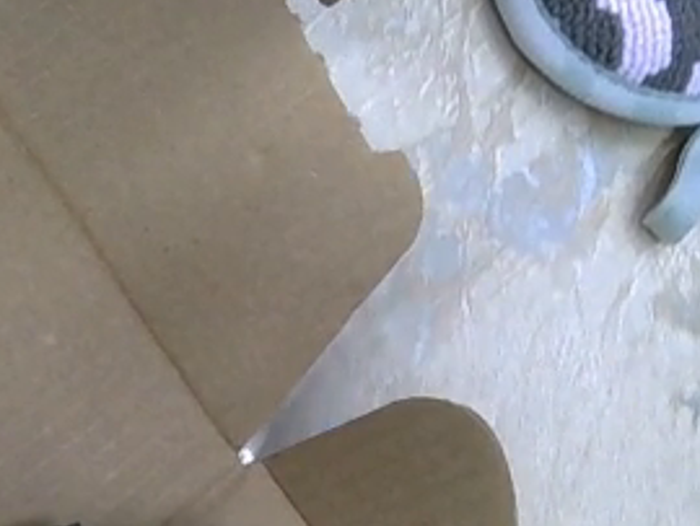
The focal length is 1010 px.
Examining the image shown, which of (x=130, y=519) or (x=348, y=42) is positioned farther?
(x=348, y=42)

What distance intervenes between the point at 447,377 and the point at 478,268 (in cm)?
2.2

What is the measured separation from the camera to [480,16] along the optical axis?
0.679ft

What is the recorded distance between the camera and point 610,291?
21.1 centimetres

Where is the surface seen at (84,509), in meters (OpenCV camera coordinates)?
(-0.040, 0.037, 0.146)

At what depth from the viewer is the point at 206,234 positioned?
16.5 cm

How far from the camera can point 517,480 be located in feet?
0.627

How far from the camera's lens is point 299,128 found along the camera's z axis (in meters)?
0.177

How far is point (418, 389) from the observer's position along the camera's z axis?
18.4 cm

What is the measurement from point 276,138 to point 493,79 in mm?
52

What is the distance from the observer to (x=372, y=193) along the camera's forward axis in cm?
18.0

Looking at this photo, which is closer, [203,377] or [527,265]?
[203,377]

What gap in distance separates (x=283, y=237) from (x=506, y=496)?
6.2 cm

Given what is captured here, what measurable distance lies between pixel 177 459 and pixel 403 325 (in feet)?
0.165

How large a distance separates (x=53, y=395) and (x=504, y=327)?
0.088 meters

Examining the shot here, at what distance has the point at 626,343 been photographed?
0.692 feet

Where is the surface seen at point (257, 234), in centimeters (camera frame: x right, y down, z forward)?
(-1.6, -0.4, 17.0)

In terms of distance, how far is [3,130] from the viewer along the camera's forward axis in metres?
0.152

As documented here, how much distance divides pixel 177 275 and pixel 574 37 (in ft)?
0.302

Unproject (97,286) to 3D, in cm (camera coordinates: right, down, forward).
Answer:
(-3.9, 0.4, 15.5)
